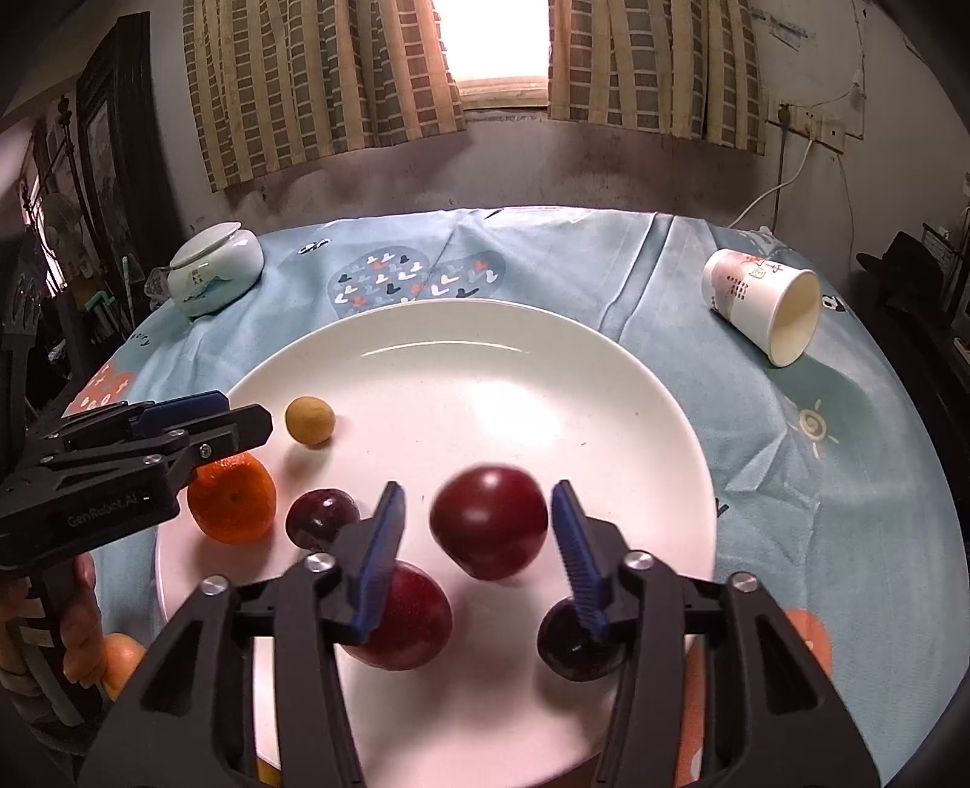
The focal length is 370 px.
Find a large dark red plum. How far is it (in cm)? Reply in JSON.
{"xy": [488, 523], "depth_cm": 10.2}
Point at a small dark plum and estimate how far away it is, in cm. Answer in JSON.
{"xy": [319, 516], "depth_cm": 13.4}
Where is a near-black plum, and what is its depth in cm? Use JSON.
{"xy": [567, 646], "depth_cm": 9.4}
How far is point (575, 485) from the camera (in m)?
0.160
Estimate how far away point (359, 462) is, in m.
0.184
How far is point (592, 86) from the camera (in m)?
0.526
